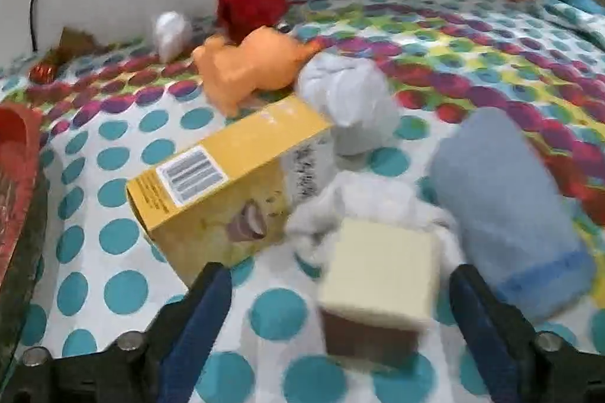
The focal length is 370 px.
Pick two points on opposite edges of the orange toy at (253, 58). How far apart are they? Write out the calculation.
True span ~ 6.9 cm
Endpoints: (203, 87), (292, 37)
Apparent span = sqrt((292 - 203)**2 + (87 - 37)**2) = 102 px
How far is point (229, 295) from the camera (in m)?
0.11
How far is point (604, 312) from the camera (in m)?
0.13
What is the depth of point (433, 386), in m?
0.12
